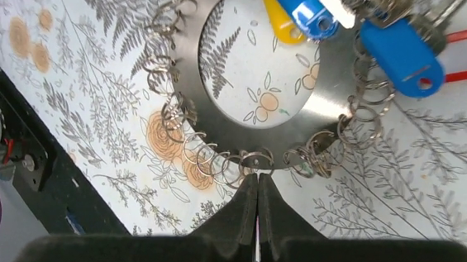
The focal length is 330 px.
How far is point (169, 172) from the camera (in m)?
0.261
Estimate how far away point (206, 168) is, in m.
0.241
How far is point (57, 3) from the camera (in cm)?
28.9
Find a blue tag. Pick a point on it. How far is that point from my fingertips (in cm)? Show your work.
Where the fingertips would meet: at (258, 181), depth ~ 14.9 cm
Blue tag: at (411, 64), depth ~ 14.7 cm
Ahead = object depth - fingertip depth = 14.7 - 14.9 = -0.2 cm
Right of the fingertips ~ 7.0 cm
Down from the fingertips ~ -5.3 cm
Straight-line distance = sqrt(ahead**2 + right**2 + down**2) = sqrt((-0.2)**2 + 7.0**2 + (-5.3)**2) = 8.8 cm
